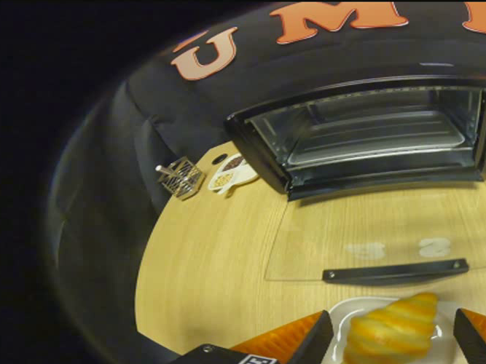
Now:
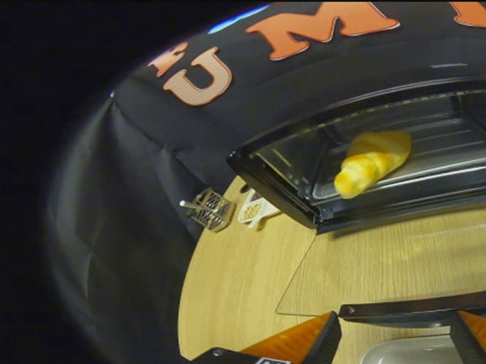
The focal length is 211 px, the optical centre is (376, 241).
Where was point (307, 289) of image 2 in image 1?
[273, 252]
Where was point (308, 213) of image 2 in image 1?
[282, 179]
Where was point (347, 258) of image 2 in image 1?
[312, 225]
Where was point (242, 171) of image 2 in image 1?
[234, 135]
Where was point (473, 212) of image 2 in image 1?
[430, 192]
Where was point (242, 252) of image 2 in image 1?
[211, 219]
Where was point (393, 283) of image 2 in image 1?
[351, 247]
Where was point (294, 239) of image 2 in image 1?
[261, 206]
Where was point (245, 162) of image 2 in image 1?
[239, 127]
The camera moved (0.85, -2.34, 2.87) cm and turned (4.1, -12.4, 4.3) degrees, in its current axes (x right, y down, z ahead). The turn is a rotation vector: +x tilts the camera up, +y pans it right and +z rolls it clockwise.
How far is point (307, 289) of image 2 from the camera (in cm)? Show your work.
Match in image 1: (273, 252)
Lens distortion: too large to triangulate
Depth by eye: about 29.0 cm
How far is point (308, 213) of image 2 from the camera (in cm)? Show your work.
Match in image 1: (282, 179)
Lens distortion: too large to triangulate
Depth by eye: about 30.7 cm
